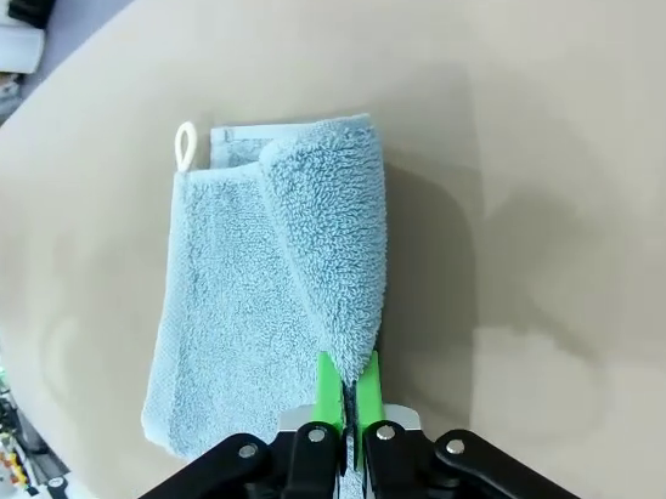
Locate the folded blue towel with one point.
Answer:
(249,305)

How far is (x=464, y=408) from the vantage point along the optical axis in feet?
0.599

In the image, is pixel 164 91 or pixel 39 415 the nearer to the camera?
pixel 164 91

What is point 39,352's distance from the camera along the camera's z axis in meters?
0.564

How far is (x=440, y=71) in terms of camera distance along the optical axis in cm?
17.4

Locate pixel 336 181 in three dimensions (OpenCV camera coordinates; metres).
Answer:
(0.001, -0.022, 0.139)

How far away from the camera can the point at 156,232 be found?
30.8 centimetres

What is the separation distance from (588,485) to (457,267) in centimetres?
11.6

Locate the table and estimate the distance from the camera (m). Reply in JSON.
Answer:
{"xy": [552, 146], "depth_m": 0.151}

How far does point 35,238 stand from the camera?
1.663 ft

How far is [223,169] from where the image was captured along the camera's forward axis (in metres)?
0.224

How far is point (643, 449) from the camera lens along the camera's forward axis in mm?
135

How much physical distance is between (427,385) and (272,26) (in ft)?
0.676

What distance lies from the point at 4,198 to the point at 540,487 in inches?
33.65

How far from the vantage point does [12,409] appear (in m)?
1.526

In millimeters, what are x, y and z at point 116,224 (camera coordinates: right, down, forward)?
(-186, -23, 347)

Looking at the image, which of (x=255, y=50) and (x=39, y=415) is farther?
(x=39, y=415)

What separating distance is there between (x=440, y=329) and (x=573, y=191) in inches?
3.21

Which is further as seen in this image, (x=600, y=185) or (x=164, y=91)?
(x=164, y=91)
